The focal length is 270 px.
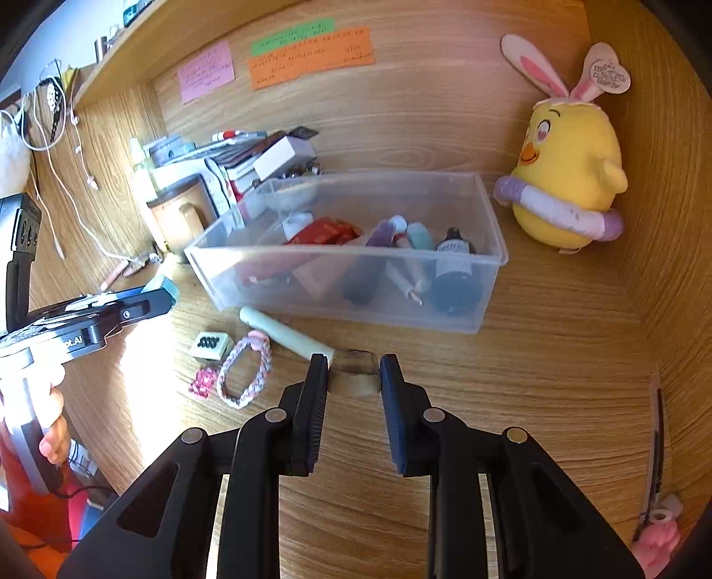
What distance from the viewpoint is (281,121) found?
1.240ft

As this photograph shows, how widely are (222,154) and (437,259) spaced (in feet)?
1.113

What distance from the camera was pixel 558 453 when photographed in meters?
0.113

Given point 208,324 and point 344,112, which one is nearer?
point 208,324

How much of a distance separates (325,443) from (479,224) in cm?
22.1

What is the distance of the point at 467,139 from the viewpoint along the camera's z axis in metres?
0.316

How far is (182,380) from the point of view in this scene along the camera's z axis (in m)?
0.205

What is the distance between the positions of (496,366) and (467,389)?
0.030 m

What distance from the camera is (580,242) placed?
0.676 ft

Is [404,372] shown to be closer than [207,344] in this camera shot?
Yes

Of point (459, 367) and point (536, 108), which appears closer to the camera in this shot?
point (459, 367)

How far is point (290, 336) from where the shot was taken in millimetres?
206

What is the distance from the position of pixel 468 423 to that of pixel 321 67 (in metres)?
0.455

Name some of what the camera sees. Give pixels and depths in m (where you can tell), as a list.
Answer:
- shelf (134,67)
- small tan block (355,377): 0.119 m

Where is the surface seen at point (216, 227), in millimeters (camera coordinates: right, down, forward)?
(-134, -67, 244)

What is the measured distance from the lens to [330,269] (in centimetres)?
18.8

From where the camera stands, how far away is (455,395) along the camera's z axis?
16.3cm

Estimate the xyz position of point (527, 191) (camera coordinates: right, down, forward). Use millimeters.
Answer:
(164, -96, 204)
